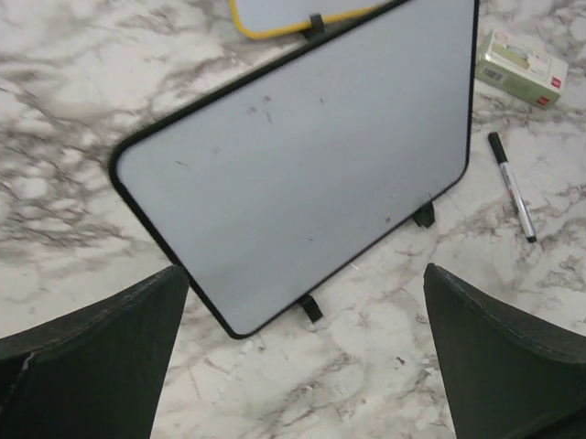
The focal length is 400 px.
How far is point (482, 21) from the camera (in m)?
0.549
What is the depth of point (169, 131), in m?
0.219
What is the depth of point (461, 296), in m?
0.110
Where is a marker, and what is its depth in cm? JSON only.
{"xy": [493, 137], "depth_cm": 48.3}
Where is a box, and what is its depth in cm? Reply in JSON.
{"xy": [517, 68], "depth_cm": 48.9}
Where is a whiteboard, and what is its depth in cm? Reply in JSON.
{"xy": [269, 180], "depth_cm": 27.8}
